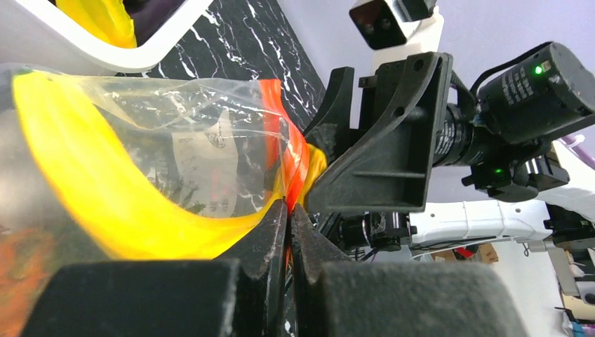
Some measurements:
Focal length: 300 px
### How far does pixel x=517, y=140 lie from the point of view of this shot? Answer in a sentence.
The distance between the lens and pixel x=517, y=140 is 234 mm.

### How much distance lies between pixel x=501, y=319 and pixel x=517, y=140, point to point? Answer in a sentence.
The direct distance between pixel x=501, y=319 and pixel x=517, y=140 works out to 259 mm.

### Work out which of pixel x=231, y=114 and pixel x=337, y=208 is closer to the camera. Answer in a sentence.
Of pixel x=231, y=114 and pixel x=337, y=208, nearest the camera position is pixel x=231, y=114.

### How far back from the lens is pixel x=501, y=319? Answer in a sentence.
In camera coordinates, pixel x=501, y=319 has a depth of 31 mm.

### Say whether pixel x=58, y=96 is located less than 310 mm from the camera that shot this.
yes

### Pixel x=271, y=27 — depth? Answer in a sentence.
From where the picture was taken, pixel x=271, y=27 is about 630 mm away.

